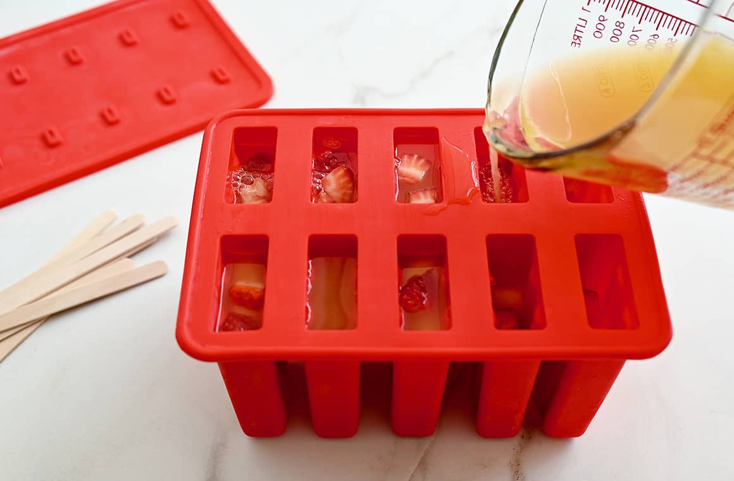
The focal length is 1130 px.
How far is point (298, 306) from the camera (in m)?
0.479
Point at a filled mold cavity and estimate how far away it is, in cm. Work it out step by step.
Pixel: (423, 283)
Opposite edges: (420, 235), (426, 330)
Apparent span = √((426 − 420)² + (330 − 235)²) = 95 px
True span ≈ 4.2 cm
Distance from the camera = focal length × true span / apparent span = 1130 × 4.2 / 95 = 50.0 cm
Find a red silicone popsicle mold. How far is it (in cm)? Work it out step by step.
Pixel: (473, 242)
Opposite edges: (191, 245), (668, 315)
Apparent span = √((668 − 191)² + (315 − 245)²) = 482 px
True span ≈ 21.2 cm
Distance from the camera = focal length × true span / apparent span = 1130 × 21.2 / 482 = 49.7 cm
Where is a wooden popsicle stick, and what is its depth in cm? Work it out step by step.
Pixel: (104, 239)
Opposite edges: (54, 264), (143, 218)
Apparent span = √((143 − 54)² + (264 − 218)²) = 100 px
True span ≈ 5.5 cm
Distance from the camera = focal length × true span / apparent span = 1130 × 5.5 / 100 = 62.1 cm
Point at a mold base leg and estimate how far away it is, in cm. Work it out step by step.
Pixel: (578, 395)
Opposite edges: (549, 435), (605, 360)
Apparent span = √((605 − 549)² + (435 − 360)²) = 94 px
True span ≈ 4.2 cm
Distance from the camera = focal length × true span / apparent span = 1130 × 4.2 / 94 = 50.5 cm
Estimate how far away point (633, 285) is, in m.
0.481
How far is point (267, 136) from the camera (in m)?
0.540
